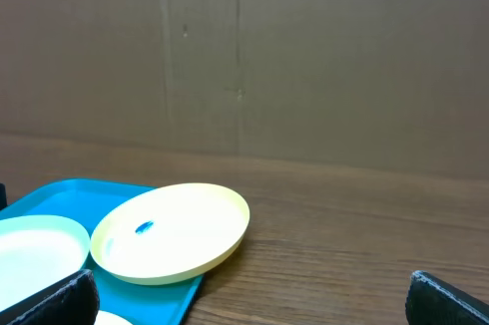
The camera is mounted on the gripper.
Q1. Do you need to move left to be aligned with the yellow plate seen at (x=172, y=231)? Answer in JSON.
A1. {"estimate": true}

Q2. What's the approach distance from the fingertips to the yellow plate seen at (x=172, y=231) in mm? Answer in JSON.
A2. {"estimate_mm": 265}

